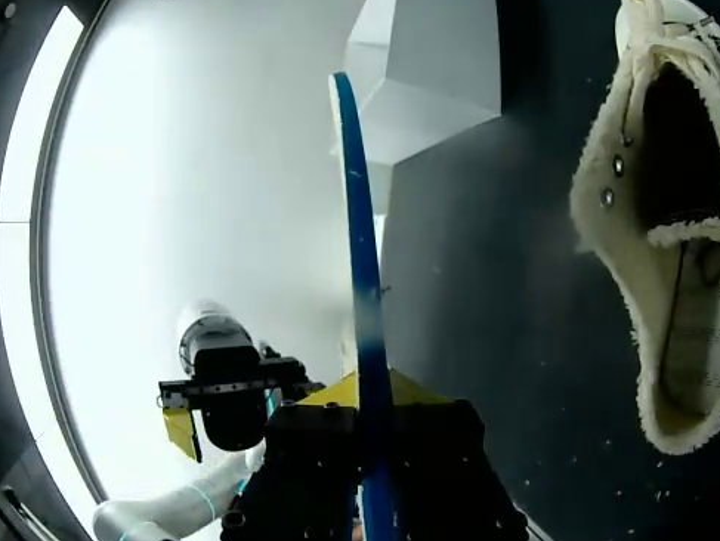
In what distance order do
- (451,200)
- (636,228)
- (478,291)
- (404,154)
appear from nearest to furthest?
(636,228) < (478,291) < (451,200) < (404,154)

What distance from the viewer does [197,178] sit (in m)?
1.280

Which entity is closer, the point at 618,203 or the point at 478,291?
the point at 618,203

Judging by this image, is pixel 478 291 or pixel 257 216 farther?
pixel 257 216

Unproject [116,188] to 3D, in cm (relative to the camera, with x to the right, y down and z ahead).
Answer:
(-121.0, -39.0, 115.4)

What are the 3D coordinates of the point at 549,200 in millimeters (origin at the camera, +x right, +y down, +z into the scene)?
(166, -61, 234)

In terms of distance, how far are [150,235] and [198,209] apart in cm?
28.5

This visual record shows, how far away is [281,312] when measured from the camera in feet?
4.687

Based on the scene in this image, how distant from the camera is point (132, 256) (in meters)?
1.215

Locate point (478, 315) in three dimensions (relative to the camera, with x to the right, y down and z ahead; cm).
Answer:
(13.3, 5.2, 33.3)

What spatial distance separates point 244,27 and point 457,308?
176.1 centimetres

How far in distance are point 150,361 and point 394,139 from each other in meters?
1.516

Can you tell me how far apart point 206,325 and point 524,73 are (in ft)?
1.478

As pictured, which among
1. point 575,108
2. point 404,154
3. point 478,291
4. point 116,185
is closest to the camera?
point 575,108

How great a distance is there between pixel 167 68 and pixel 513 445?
1.922 meters

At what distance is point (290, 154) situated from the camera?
1370 mm

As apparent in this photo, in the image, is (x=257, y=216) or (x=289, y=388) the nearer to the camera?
(x=289, y=388)

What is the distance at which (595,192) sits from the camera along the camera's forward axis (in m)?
0.103

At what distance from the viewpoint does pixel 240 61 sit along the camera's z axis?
1.245 m

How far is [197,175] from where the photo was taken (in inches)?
50.29

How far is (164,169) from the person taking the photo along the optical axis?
1230 millimetres

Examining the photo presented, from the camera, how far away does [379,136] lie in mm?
466

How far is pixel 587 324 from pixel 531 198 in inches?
5.11
